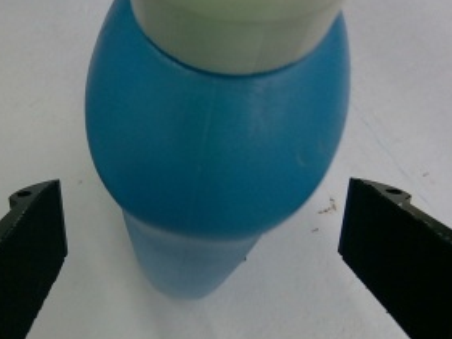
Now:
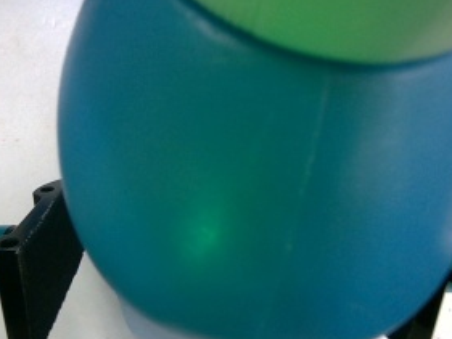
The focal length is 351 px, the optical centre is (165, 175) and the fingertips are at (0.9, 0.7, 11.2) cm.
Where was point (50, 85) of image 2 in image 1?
[82, 68]
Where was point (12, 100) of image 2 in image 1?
[49, 81]
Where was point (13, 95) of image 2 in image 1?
[51, 76]
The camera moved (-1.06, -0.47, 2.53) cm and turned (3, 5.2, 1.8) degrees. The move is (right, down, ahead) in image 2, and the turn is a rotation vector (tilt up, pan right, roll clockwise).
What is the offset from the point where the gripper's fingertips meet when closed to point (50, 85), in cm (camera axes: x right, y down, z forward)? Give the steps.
Same point in image 1: (82, 68)
Lens distortion: small
Corrected for the turn = (82, 68) rotated by (-3, -5.2, -1.8) degrees = (46, 88)
Shift in x = 46 - 50 = -4 px, too small to triangulate
Depth by eye ≈ 24.0 cm
Right of the camera = (x - centre x) * depth / focal length = (50 - 165) * 24.0 / 351 = -7.9 cm
Down from the camera = (y - centre y) * depth / focal length = (85 - 175) * 24.0 / 351 = -6.2 cm
From the fingertips = (right, down, depth) - fingertips = (-7.9, -6.2, 24.0) - (0.9, 0.7, 11.2) = (-8.8, -6.9, 12.8) cm
Between the fingers? no
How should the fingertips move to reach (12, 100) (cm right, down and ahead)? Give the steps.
Same point in image 1: (49, 81)
Lens distortion: small
Corrected for the turn = (49, 81) rotated by (-3, -5.2, -1.8) degrees = (11, 102)
Shift in y = 102 - 100 = 2 px, too small to triangulate
Depth by eye ≈ 23.4 cm
Right of the camera = (x - centre x) * depth / focal length = (12 - 165) * 23.4 / 351 = -10.2 cm
Down from the camera = (y - centre y) * depth / focal length = (100 - 175) * 23.4 / 351 = -5.0 cm
From the fingertips = (right, down, depth) - fingertips = (-10.2, -5.0, 23.4) - (0.9, 0.7, 11.2) = (-11.1, -5.7, 12.2) cm
Between the fingers? no
